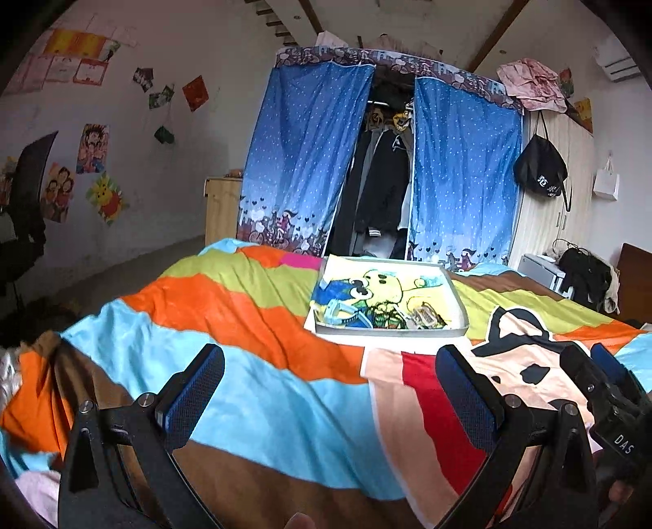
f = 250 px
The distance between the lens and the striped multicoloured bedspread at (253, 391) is 31 cm.
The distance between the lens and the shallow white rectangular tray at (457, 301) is 56 cm.
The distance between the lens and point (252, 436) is 24 cm.
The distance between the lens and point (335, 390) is 36 cm.
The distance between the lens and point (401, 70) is 99 cm.
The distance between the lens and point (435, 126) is 107 cm.
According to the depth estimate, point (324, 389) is 36 cm from the camera.
